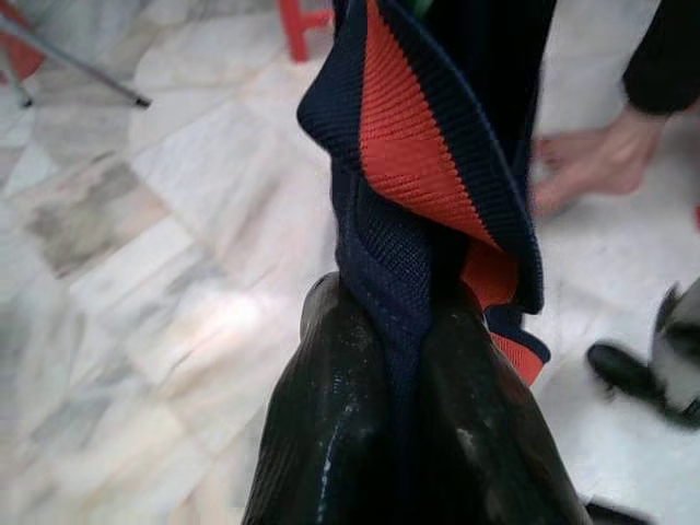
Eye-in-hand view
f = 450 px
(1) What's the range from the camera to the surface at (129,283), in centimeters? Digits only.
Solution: 99.8
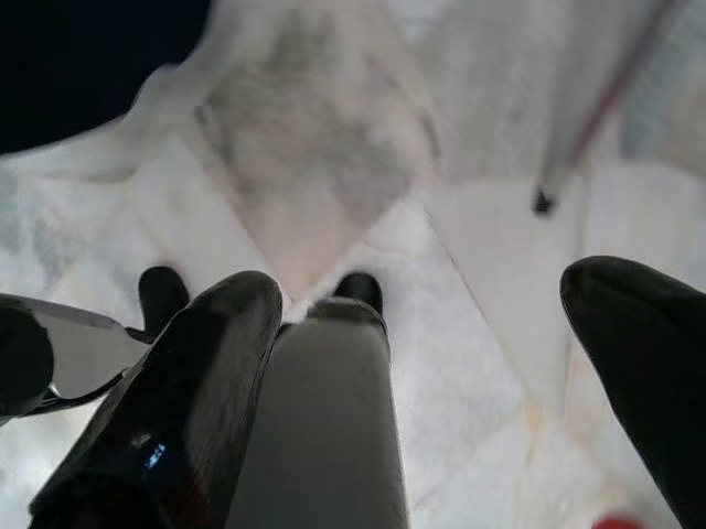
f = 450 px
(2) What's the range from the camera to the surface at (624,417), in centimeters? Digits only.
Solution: 8.3
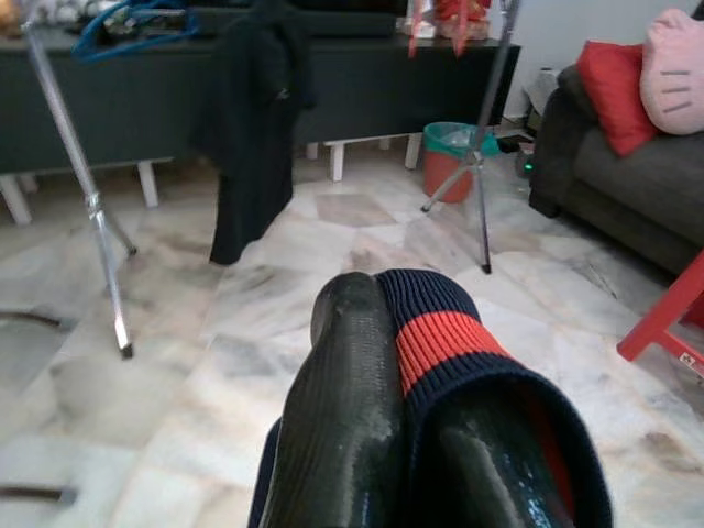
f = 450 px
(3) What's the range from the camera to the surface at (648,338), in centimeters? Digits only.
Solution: 110.8
